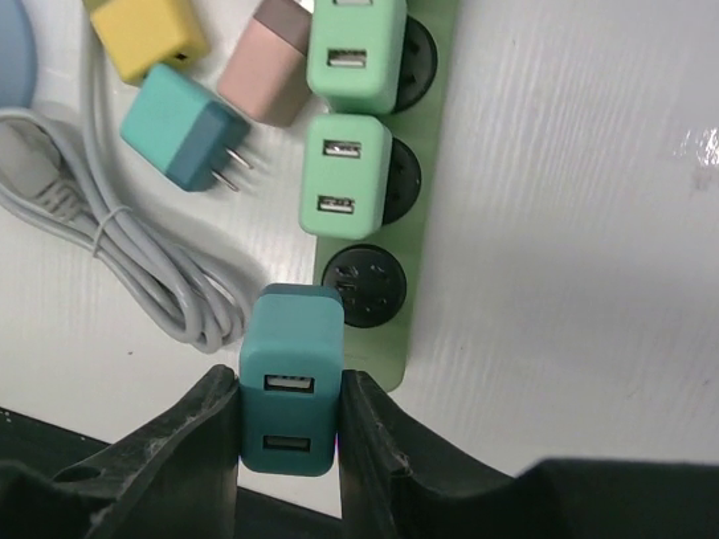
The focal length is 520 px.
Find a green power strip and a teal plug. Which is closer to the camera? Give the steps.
Green power strip: pixel (376, 350), depth ~ 23.0 cm
Teal plug: pixel (356, 33), depth ~ 16.1 cm
Compare the depths: 16.1 < 23.0
Closer to the camera: teal plug
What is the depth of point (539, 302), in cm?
23.5
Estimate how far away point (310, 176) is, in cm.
17.4
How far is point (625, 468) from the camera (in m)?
0.034
